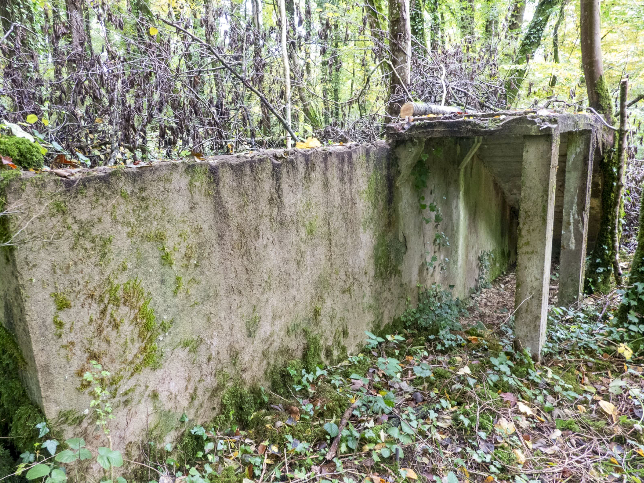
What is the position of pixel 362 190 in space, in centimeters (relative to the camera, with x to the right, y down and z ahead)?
(44, -55, 439)

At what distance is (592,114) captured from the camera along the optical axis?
6035 mm

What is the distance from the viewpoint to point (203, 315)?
291 cm

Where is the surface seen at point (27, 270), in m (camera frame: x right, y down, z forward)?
(-1.48, 0.15, 2.03)

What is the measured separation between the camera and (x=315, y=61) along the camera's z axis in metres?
7.23

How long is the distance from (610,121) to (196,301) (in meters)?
7.51

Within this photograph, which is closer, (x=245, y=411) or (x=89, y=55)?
(x=245, y=411)

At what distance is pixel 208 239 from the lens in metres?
2.89

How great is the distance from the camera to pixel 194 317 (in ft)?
9.37

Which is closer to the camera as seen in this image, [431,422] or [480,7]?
[431,422]

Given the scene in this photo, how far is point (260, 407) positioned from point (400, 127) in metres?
3.32

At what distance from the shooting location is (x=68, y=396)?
222 centimetres

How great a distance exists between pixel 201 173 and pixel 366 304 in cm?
260

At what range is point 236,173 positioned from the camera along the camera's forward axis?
305 cm

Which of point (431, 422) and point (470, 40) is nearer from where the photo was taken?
point (431, 422)

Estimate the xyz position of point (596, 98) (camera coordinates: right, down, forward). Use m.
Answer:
(4.58, -2.39, 6.84)

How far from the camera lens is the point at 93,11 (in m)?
5.09

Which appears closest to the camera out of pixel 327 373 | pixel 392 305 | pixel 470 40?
pixel 327 373

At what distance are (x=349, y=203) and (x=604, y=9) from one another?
37.3 ft

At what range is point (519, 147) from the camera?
258 inches

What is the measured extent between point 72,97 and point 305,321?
10.9ft

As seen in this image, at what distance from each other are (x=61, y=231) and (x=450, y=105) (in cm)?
645

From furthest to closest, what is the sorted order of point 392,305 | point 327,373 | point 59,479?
point 392,305 > point 327,373 > point 59,479
